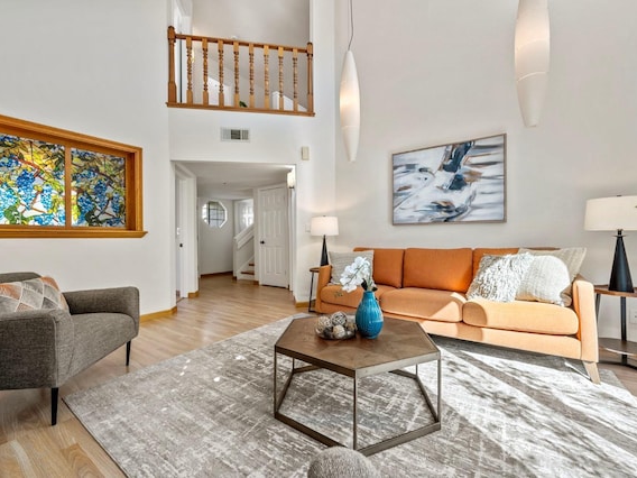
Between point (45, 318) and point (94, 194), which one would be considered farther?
point (94, 194)

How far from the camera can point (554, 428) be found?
5.49 ft

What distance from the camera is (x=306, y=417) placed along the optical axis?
180cm

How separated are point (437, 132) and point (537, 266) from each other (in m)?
1.97

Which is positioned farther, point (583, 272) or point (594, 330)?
point (583, 272)

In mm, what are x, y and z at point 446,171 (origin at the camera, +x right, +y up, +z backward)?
(1480, 782, -3708)

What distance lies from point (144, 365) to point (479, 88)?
422 cm

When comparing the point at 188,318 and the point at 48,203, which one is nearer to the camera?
the point at 48,203

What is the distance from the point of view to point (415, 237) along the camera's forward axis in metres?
3.99

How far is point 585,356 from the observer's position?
221 centimetres

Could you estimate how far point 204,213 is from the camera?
778cm

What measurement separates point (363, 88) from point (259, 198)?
9.71ft

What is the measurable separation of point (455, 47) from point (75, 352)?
4484 mm

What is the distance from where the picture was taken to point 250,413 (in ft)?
6.06

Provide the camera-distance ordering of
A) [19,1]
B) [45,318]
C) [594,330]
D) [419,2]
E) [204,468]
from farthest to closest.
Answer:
[419,2], [19,1], [594,330], [45,318], [204,468]

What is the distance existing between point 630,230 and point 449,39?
2.70m

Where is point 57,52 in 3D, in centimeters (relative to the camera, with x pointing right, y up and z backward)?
(-257, 184, -320)

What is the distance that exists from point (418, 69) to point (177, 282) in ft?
15.5

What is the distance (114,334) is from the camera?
2.27 m

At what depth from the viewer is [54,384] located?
174 centimetres

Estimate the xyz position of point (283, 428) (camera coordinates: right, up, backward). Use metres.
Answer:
(-0.19, -1.00, -1.71)

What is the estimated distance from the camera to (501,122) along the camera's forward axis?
3.38 meters

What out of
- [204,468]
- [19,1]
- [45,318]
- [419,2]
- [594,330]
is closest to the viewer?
[204,468]
